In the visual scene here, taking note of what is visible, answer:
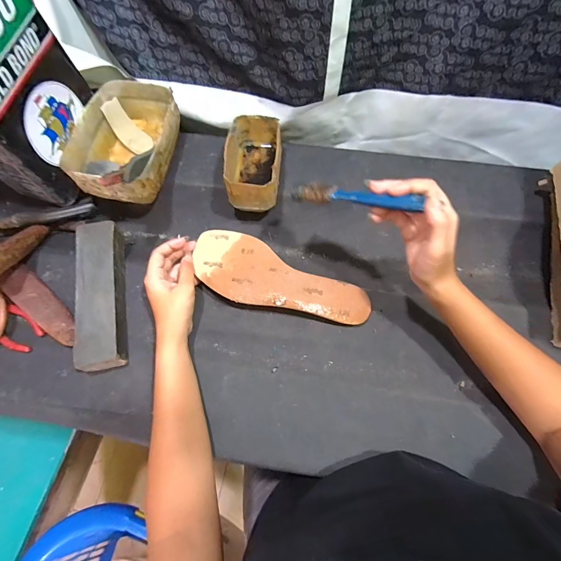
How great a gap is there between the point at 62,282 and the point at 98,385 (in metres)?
0.167

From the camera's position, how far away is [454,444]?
368mm

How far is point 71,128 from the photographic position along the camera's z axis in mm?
456

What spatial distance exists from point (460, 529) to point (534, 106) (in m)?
0.709

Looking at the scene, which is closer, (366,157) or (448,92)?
(366,157)

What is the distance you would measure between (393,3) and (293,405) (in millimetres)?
607

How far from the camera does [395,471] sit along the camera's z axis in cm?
27.8

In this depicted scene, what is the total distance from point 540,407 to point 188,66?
29.54 inches

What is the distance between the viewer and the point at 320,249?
50.1cm

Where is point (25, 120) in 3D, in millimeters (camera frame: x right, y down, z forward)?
(-309, -193, 393)

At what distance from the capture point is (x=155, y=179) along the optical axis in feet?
1.524

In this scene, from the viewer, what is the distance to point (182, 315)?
1.286 ft

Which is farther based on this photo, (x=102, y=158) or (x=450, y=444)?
(x=102, y=158)

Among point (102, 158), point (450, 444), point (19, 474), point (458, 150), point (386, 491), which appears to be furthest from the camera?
point (458, 150)

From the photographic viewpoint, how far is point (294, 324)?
1.402 ft

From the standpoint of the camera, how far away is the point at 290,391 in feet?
1.310

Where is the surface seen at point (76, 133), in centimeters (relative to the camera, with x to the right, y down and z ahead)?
(-28.7, -20.7, 45.8)

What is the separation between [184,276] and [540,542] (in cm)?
38.2

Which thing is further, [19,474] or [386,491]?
[19,474]

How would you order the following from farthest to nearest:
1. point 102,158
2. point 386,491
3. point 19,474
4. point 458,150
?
1. point 458,150
2. point 19,474
3. point 102,158
4. point 386,491

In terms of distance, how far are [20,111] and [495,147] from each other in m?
0.845

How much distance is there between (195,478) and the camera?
1.053 ft

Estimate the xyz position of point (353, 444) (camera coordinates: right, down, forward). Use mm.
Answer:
(84, 187, 372)
